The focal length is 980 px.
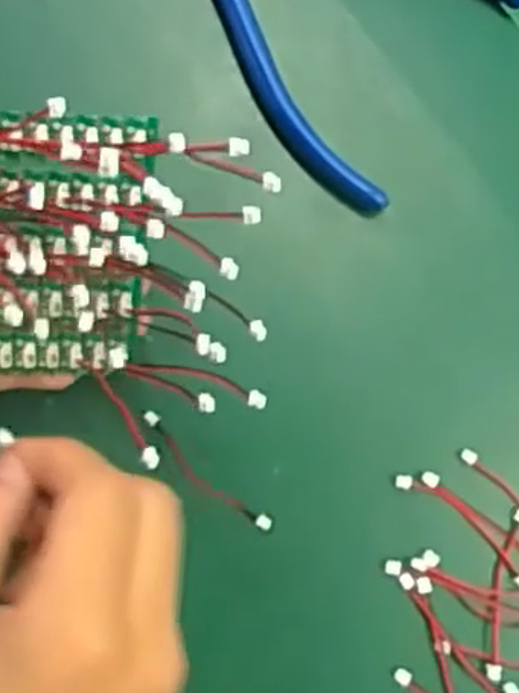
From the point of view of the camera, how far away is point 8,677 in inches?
9.24

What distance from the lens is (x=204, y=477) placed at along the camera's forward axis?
346 mm

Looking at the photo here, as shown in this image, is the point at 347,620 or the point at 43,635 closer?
the point at 43,635

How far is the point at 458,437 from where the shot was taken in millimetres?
353

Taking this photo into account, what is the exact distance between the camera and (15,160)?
28.8 cm

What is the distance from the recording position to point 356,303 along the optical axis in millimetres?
363

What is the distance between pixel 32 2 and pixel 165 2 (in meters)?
0.05

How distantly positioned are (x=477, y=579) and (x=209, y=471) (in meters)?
0.10

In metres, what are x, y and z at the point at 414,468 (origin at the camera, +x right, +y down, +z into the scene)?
(0.054, 0.042, 0.350)

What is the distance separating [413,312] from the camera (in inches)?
14.29

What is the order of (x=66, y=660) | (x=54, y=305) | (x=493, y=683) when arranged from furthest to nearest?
(x=493, y=683) → (x=54, y=305) → (x=66, y=660)

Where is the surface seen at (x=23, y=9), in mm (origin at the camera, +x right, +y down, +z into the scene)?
(-91, -130, 366)

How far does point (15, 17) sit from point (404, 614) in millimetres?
261

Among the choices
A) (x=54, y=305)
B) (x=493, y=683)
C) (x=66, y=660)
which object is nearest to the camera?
(x=66, y=660)

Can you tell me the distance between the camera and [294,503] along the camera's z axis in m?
0.35

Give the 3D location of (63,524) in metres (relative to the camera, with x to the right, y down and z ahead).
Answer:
(-0.050, 0.045, 0.249)

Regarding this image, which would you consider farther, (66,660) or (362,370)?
(362,370)

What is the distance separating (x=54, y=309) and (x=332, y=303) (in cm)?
10.6

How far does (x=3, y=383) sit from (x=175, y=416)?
0.06 meters

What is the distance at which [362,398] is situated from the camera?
0.35 meters

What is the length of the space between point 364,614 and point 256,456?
2.52 inches

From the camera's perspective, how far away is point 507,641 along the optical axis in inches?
13.64

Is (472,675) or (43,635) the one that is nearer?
(43,635)
